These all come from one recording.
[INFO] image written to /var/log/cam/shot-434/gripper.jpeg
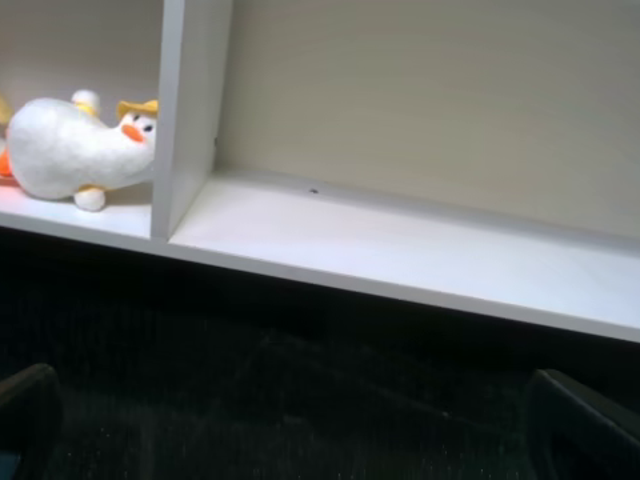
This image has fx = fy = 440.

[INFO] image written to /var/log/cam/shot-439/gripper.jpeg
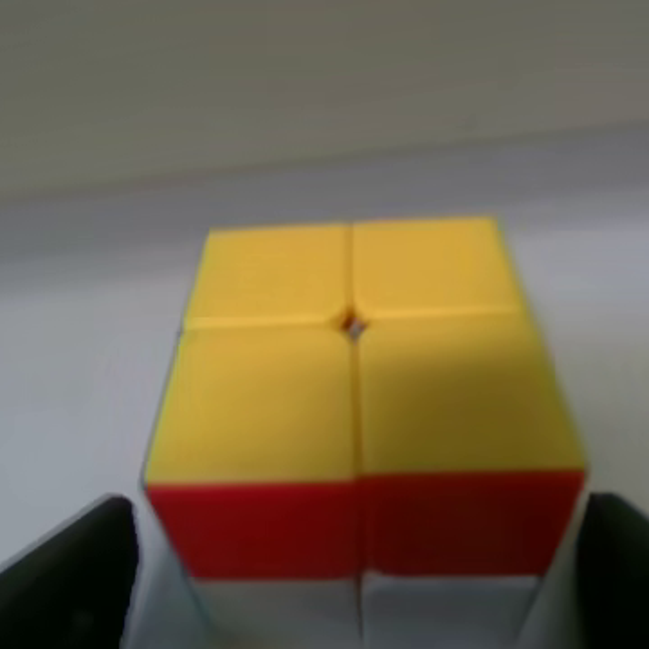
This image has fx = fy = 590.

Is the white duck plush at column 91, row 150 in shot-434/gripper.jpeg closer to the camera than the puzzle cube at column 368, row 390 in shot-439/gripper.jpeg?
No.

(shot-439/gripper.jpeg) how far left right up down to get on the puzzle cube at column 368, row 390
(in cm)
0.7 centimeters right, 2.5 centimeters up.

